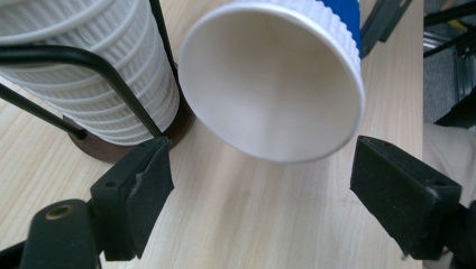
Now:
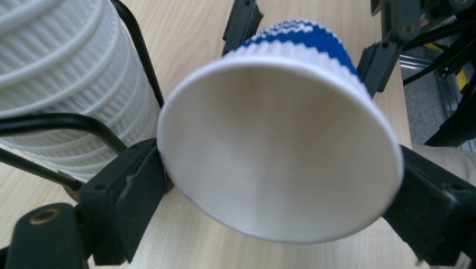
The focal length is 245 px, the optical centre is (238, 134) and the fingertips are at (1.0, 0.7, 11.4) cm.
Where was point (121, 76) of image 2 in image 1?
[130, 14]
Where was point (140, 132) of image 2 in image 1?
[148, 82]
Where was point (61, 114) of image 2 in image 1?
[65, 48]
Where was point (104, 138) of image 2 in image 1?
[112, 81]
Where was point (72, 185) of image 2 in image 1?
[77, 133]
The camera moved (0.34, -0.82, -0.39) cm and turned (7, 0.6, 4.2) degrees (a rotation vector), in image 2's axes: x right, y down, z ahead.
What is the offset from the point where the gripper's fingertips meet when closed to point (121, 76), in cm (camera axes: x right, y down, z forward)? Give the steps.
Match in image 1: (130, 14)
Lens distortion: small
With the camera's turn undone = (130, 14) rotated by (-7, -0.6, -4.2) degrees = (125, 56)
Parallax in y = 56 − 76 = -20 px
Pixels from centre = 56 − 134 = -78 px
Depth = (focal length × move down − pixels from centre × move ahead) / parallax = (245 × (-0.82) − (-78) × (-0.39)) / (-20) = (-200.9 − 30.42) / (-20) = -231.32 / (-20) = 11.6 cm
Right of the camera = (x − centre x) × depth / focal length = (121 − 238) × 11.6 / 245 = -5.5 cm
Down from the camera = (y − centre y) × depth / focal length = (76 − 134) × 11.6 / 245 = -2.7 cm
From the fingertips = (right, down, depth) − fingertips = (-5.5, -2.7, 11.6) − (1.0, 0.7, 11.4) = (-6.5, -3.4, 0.2) cm
If I closed now, would that point be between the fingertips? no
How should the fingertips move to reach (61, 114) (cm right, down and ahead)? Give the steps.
Match in image 1: (65, 48)
Lens distortion: small
With the camera's turn undone = (65, 48) rotated by (-7, -0.6, -4.2) degrees = (62, 92)
Parallax in y = 92 − 114 = -22 px
Pixels from centre = 92 − 134 = -42 px
Depth = (focal length × move down − pixels from centre × move ahead) / parallax = (245 × (-0.82) − (-42) × (-0.39)) / (-22) = (-200.9 − 16.38) / (-22) = -217.28 / (-22) = 9.9 cm
Right of the camera = (x − centre x) × depth / focal length = (61 − 238) × 9.9 / 245 = -7.2 cm
Down from the camera = (y − centre y) × depth / focal length = (114 − 134) × 9.9 / 245 = -0.8 cm
From the fingertips = (right, down, depth) − fingertips = (-7.2, -0.8, 9.9) − (1.0, 0.7, 11.4) = (-8.2, -1.5, -1.5) cm
If I closed now, would that point be between the fingertips? no
